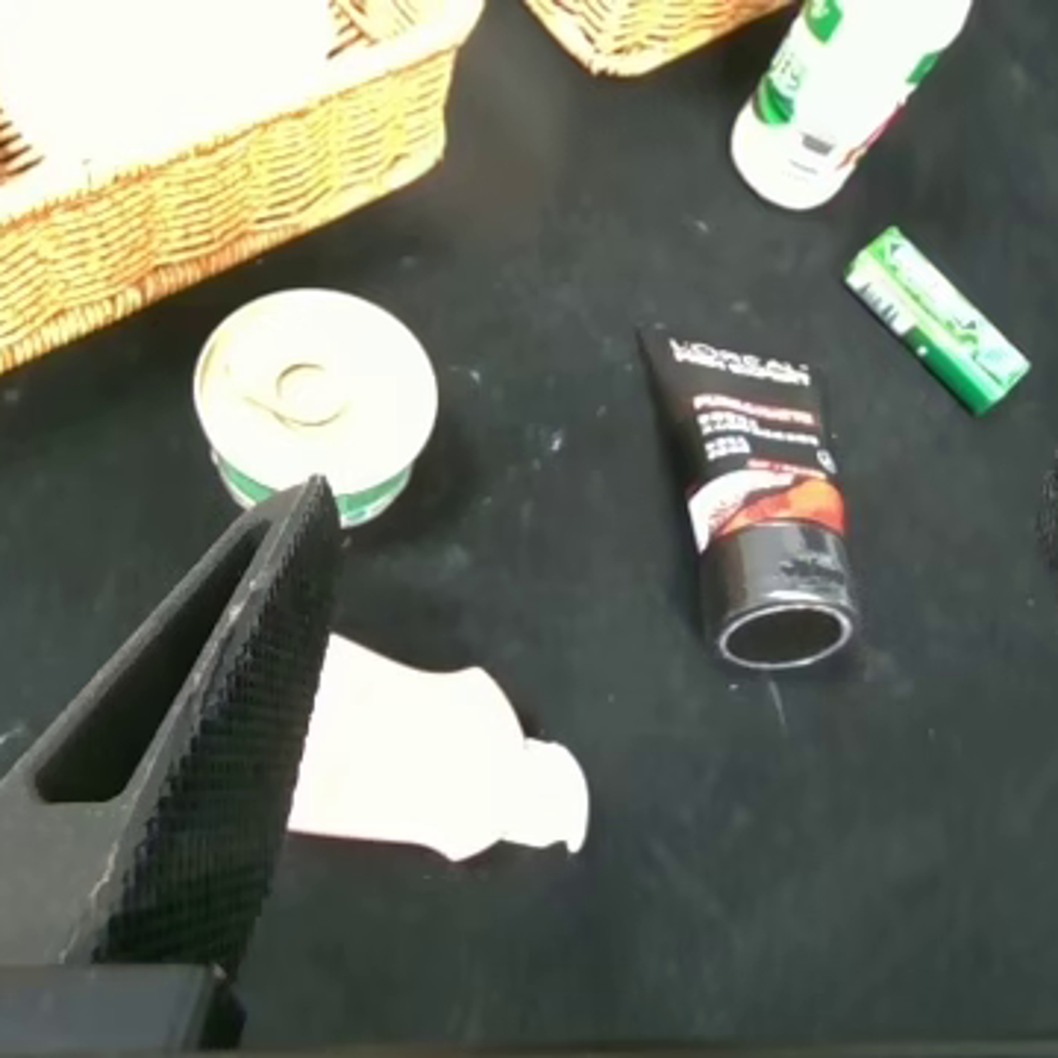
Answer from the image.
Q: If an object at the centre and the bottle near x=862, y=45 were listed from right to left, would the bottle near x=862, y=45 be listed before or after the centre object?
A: Before.
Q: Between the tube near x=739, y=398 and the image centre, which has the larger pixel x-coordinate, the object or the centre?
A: The object.
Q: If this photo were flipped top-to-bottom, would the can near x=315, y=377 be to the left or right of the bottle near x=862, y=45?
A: Left.
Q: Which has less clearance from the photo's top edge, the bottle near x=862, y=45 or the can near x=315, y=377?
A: The bottle.
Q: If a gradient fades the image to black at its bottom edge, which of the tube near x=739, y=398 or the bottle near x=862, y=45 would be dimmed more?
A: The tube.
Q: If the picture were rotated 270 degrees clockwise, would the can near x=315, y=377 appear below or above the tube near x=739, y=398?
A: Below.
